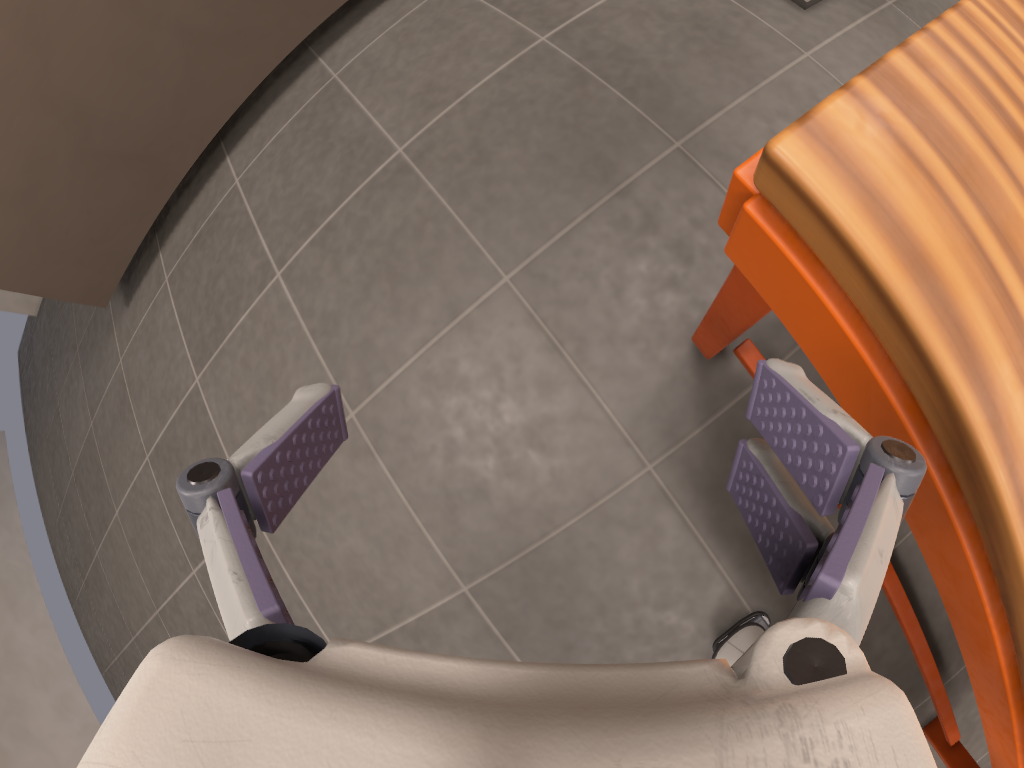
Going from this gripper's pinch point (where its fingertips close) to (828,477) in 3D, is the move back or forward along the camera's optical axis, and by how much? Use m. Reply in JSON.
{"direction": "back", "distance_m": 0.051}

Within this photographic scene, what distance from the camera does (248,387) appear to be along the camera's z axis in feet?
4.748

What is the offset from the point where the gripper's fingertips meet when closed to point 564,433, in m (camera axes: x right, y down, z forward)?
(0.120, 0.111, 0.984)

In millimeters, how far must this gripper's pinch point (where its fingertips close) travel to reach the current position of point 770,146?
244

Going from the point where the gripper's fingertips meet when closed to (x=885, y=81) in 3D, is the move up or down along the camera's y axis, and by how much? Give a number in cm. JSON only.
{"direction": "up", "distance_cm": 22.8}

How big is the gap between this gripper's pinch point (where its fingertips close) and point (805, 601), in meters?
0.089

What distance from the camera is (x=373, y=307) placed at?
1296 millimetres

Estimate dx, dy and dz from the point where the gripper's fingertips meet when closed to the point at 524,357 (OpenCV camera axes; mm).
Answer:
(23, -77, 1023)

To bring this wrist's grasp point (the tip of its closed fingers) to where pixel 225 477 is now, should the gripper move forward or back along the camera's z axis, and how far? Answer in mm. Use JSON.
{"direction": "back", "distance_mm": 46}

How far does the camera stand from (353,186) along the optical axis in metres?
1.352

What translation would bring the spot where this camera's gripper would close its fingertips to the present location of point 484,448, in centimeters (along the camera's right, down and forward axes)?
(-8.0, 15.6, 104.3)

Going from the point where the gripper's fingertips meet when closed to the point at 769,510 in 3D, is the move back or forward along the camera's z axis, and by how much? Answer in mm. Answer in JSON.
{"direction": "back", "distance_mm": 26}

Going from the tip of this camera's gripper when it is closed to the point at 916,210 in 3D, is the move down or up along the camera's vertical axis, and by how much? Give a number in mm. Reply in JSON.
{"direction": "up", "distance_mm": 121}

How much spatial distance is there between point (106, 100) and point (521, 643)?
2.287 m

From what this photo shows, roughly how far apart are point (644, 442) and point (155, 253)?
2353 mm

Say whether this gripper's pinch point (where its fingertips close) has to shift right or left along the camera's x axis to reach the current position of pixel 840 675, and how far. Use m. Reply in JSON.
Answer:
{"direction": "right", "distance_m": 0.024}

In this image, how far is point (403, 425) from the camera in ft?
4.088

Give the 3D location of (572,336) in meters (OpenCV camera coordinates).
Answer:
(0.150, -0.117, 1.119)

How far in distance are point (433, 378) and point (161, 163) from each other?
5.043 ft

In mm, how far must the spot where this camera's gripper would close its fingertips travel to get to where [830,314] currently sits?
267
